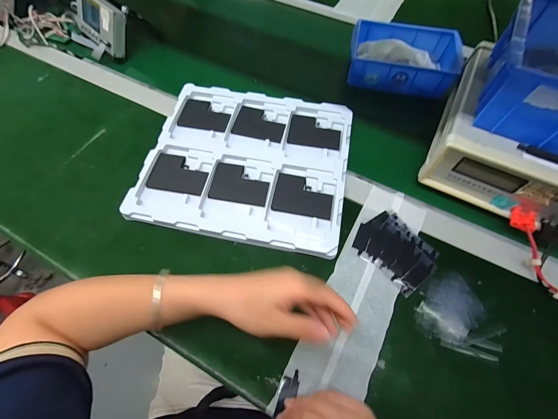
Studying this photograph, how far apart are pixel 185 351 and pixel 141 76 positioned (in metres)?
0.595

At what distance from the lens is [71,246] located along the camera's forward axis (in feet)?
1.231

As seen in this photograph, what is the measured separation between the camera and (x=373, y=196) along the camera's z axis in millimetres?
419

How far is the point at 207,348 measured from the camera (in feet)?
1.048

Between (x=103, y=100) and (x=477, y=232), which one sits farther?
(x=103, y=100)

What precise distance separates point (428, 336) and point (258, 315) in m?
0.232

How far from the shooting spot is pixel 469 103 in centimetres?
37.3

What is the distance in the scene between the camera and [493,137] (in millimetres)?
340

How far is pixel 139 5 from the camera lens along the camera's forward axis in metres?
1.077

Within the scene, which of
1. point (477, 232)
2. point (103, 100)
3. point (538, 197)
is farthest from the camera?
point (103, 100)

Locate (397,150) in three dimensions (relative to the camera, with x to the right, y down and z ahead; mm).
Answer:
(281, -140, 624)

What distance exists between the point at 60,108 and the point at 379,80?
1.995 ft

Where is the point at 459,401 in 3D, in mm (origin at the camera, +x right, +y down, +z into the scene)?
(199, 212, 292)

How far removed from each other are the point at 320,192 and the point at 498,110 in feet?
0.784

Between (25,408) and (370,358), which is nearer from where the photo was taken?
(25,408)

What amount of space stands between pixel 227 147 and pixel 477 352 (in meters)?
0.445

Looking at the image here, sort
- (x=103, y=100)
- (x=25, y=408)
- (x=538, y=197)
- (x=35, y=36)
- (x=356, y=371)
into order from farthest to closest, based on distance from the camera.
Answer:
(x=35, y=36)
(x=103, y=100)
(x=538, y=197)
(x=356, y=371)
(x=25, y=408)

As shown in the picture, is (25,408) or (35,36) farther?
(35,36)

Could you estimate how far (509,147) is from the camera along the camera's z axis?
1.102 ft

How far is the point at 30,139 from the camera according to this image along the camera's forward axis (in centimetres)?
46.4

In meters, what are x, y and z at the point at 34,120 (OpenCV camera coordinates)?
(-0.444, -0.162, 0.481)

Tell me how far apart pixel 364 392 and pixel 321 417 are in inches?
3.21

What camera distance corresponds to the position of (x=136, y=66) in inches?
23.25
